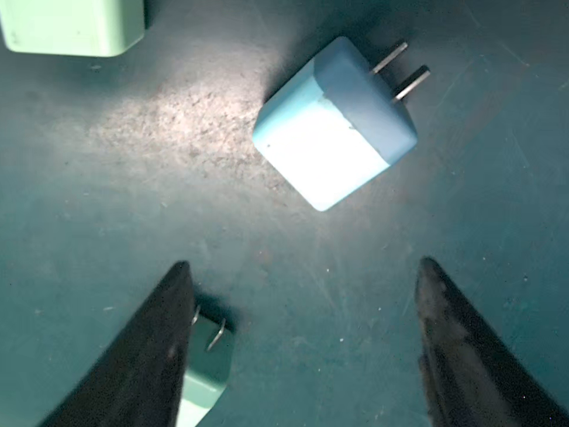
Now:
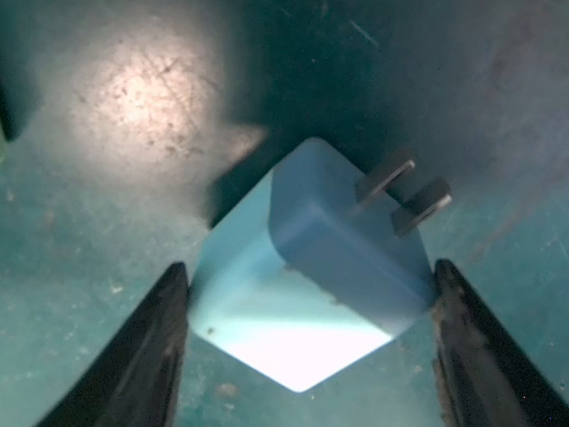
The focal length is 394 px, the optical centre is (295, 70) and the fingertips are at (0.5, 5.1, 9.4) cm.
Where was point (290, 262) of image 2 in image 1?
[326, 93]
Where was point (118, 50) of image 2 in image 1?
out of view
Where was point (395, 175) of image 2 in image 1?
[395, 54]
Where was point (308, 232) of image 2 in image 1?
[339, 74]
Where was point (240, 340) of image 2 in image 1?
[286, 155]
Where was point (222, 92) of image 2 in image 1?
[285, 3]
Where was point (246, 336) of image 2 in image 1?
[290, 152]
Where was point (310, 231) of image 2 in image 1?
[340, 74]
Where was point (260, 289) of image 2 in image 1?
[305, 109]
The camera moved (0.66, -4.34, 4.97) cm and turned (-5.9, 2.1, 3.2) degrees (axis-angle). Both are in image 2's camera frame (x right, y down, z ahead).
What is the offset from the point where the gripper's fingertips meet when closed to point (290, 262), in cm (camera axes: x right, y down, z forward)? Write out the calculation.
Same point in image 1: (326, 93)
Lens distortion: small
With the camera's turn undone = (326, 93) rotated by (5.9, -2.1, -3.2) degrees = (312, 51)
Disparity in y = 51 - 262 = -211 px
Pixels from centre = 51 - 70 = -19 px
Depth = (focal length · move down - pixels from centre · move ahead) / disparity = (394 · (-4.34) - (-19) · 4.97) / (-211) = (-1709.96 - (-94.43)) / (-211) = -1615.53 / (-211) = 7.7 cm
Right of the camera ≈ -0.1 cm
Down from the camera ≈ 3.5 cm
From the fingertips = (right, down, depth) - fingertips = (-0.1, 3.5, 7.7) - (0.5, 5.1, 9.4) = (-0.6, -1.6, -1.7) cm
Is that point where the fingertips would close? no
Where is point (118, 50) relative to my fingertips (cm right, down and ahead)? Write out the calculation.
Same point in image 1: out of view, so can't triangulate
Depth by eye ≈ 9.0 cm
Right of the camera = (x - centre x) · depth / focal length = (118 - 295) · 9.0 / 394 = -4.0 cm
Down from the camera = (y - centre y) · depth / focal length = (50 - 70) · 9.0 / 394 = -0.5 cm
From the fingertips = (right, down, depth) - fingertips = (-4.0, -0.5, 9.0) - (0.5, 5.1, 9.4) = (-4.5, -5.6, -0.4) cm
Is that point where the fingertips would close? no
